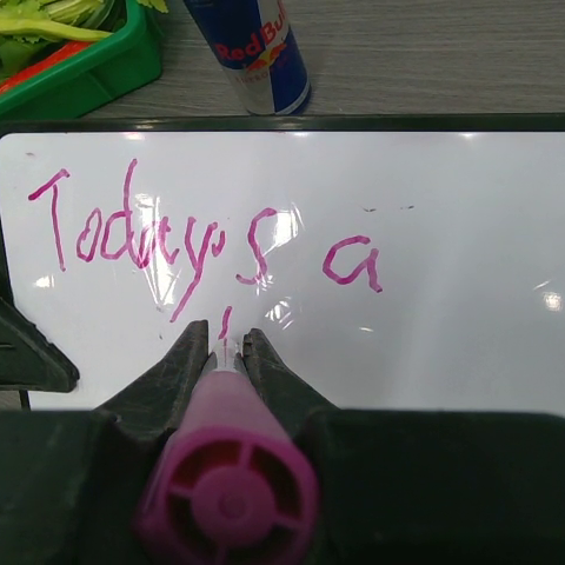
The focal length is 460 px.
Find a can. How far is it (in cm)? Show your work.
Pixel: (248, 34)
Edge pixels: (222, 67), (290, 28)
Size in the image = sqrt((290 - 222)**2 + (67 - 28)**2) = 78 px
True size ~ 4.8 cm
Depth = focal length * true size / size in the image = 460 * 4.8 / 78 = 28.3 cm
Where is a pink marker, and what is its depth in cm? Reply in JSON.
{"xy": [230, 497], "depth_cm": 5.0}
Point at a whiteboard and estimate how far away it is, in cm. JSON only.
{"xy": [418, 270], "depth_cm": 16.6}
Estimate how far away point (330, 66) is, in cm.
35.0
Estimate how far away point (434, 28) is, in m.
0.324
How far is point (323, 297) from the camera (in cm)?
18.1
